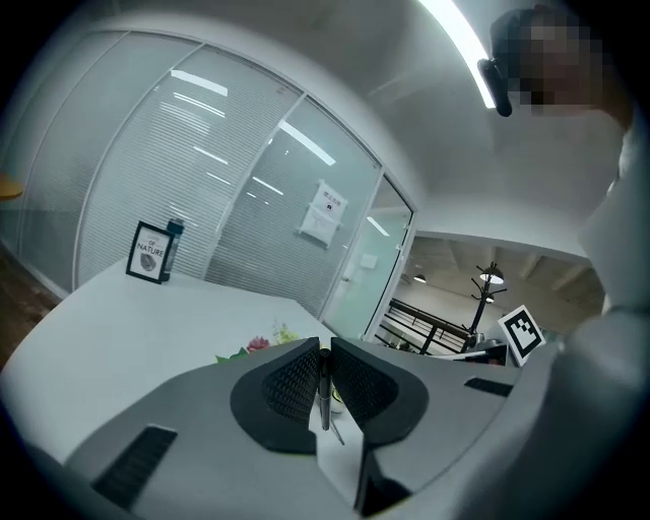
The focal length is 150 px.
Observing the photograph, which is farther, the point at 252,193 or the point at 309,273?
the point at 309,273

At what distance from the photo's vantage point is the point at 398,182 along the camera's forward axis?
1.726 m

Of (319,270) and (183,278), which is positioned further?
(319,270)

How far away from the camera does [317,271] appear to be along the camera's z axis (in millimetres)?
1383

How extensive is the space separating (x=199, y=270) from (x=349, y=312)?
79.89 inches

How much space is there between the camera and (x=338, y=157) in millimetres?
1255

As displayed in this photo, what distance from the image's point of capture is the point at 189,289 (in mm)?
514

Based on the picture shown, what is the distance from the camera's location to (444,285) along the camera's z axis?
4204 mm

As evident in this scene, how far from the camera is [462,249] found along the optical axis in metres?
3.383

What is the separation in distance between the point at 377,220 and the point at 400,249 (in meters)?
0.543

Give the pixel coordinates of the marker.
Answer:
[323, 391]

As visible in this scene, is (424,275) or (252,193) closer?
(252,193)

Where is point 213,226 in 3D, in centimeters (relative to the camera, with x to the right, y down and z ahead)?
(-73.5, -23.4, 87.2)

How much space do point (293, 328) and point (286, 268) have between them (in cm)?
64.5

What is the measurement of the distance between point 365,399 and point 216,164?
1270mm

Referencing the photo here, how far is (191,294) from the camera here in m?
0.498

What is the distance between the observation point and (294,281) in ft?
4.197

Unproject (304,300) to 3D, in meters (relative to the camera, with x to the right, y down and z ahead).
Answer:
(-0.190, 0.346, 1.370)
